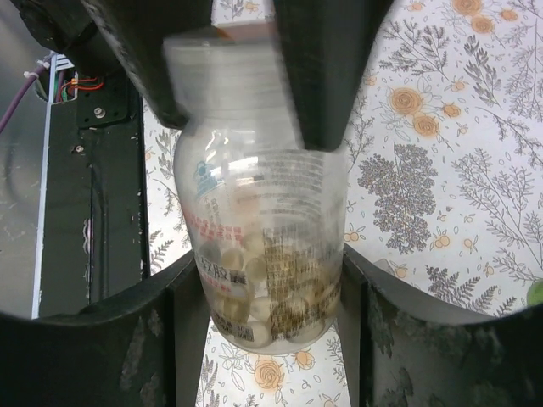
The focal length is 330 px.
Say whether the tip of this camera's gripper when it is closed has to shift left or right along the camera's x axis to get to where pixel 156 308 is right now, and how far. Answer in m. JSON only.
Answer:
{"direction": "left", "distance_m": 0.027}

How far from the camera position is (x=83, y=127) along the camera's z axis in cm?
43.4

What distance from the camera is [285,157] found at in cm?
7.4

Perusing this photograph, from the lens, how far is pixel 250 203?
0.256 ft

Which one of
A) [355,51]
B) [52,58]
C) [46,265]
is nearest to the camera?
[355,51]

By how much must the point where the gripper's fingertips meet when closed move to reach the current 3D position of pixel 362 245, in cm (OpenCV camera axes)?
(9.8, 2.3, 21.3)

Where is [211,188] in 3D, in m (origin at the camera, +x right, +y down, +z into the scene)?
(-0.015, -0.004, 0.079)

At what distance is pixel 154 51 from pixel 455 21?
19.78 inches

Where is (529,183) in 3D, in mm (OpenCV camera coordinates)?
(285, -26, 367)

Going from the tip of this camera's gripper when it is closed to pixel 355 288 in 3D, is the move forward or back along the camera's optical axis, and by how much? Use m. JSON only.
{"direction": "back", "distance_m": 0.047}

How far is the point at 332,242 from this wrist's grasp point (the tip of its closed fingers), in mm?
57

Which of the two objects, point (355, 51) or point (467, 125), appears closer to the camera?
point (355, 51)

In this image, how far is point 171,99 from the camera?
8.9cm

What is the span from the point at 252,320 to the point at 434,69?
1.453 feet

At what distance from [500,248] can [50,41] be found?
547mm

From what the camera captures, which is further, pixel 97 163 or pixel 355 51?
pixel 97 163

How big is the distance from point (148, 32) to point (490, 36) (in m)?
0.508

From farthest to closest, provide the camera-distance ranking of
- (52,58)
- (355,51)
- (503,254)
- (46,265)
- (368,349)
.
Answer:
(52,58) > (46,265) > (503,254) > (368,349) > (355,51)

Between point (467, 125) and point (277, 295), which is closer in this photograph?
point (277, 295)

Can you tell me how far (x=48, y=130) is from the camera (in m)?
0.443

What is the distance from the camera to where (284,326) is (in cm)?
10.2

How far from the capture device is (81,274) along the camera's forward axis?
1.230 feet

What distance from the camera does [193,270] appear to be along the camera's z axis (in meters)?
0.111

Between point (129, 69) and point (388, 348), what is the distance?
0.300 feet

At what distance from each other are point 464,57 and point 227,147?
1.549ft

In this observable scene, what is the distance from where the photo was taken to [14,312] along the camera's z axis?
1.210 feet

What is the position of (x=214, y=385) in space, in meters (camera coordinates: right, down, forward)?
(-0.061, 0.179, 0.331)
